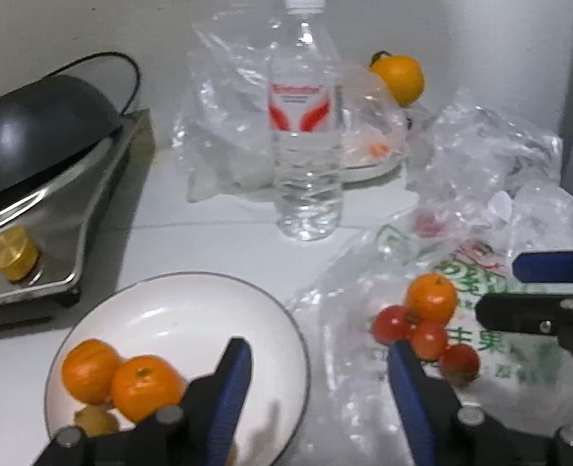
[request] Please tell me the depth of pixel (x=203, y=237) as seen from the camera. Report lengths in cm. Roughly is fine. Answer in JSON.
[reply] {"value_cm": 36}
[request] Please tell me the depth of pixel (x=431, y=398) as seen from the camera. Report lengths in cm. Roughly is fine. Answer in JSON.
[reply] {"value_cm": 8}
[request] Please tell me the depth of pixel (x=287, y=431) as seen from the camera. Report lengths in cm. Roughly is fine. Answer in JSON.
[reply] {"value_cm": 16}
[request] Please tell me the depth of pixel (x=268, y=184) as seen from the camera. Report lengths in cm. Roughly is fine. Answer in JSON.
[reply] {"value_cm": 43}
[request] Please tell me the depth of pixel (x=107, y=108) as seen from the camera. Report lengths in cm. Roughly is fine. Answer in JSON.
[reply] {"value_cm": 43}
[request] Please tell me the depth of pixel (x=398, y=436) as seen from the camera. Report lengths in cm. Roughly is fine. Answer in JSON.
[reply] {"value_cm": 17}
